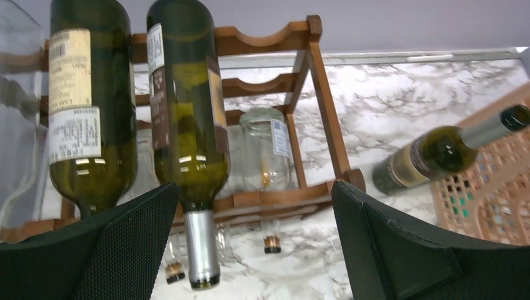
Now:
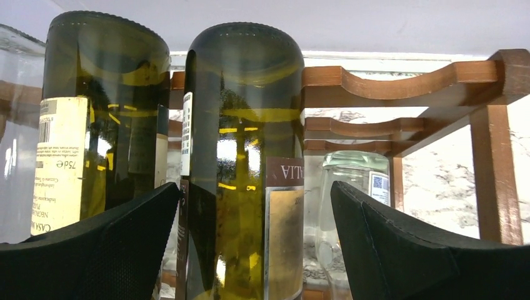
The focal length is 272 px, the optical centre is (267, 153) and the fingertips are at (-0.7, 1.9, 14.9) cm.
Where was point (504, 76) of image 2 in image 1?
[310, 26]
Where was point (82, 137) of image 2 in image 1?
[88, 51]
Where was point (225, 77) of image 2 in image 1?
[173, 36]
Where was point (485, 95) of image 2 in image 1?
[307, 37]
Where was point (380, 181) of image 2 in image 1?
[279, 126]
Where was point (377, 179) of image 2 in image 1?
[277, 124]
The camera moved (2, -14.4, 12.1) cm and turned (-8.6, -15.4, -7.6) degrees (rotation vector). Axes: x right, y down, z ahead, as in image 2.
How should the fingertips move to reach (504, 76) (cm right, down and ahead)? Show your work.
Same point in image 1: (310, 26)
Lens distortion: small
With the camera's turn undone = (310, 26) rotated by (8.6, 15.4, 7.6) degrees = (422, -30)
Disparity in y = -30 − 76 = -106 px
Pixels from centre = -30 − 153 = -183 px
Depth = (focal length × move down − pixels from centre × move ahead) ÷ disparity = (272 × (-14.4) − (-183) × 12.1) ÷ (-106) = (-3916.8 − (-2214.3)) ÷ (-106) = -1702.5 ÷ (-106) = 16.1 cm
Right of the camera ≈ 14.2 cm
Down from the camera ≈ -4.6 cm
Offset = (right, down, depth) − fingertips = (14.2, -4.6, 16.1) − (-0.7, 1.9, 14.9) = (14.9, -6.5, 1.2) cm
Between the fingers? no
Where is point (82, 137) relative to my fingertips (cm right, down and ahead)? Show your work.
Same point in image 1: (88, 51)
Lens distortion: small
With the camera's turn undone = (88, 51) rotated by (8.6, 15.4, 7.6) degrees = (186, 0)
Disparity in y = 0 − 137 = -137 px
Pixels from centre = 0 − 153 = -153 px
Depth = (focal length × move down − pixels from centre × move ahead) ÷ disparity = (272 × (-14.4) − (-153) × 12.1) ÷ (-137) = (-3916.8 − (-1851.3)) ÷ (-137) = -2065.5 ÷ (-137) = 15.1 cm
Right of the camera = (x − centre x) × depth ÷ focal length = (82 − 267) × 15.1 ÷ 272 = -10.3 cm
Down from the camera = (y − centre y) × depth ÷ focal length = (137 − 153) × 15.1 ÷ 272 = -0.9 cm
Offset = (right, down, depth) − fingertips = (-10.3, -0.9, 15.1) − (-0.7, 1.9, 14.9) = (-9.6, -2.8, 0.2) cm
Between the fingers? no
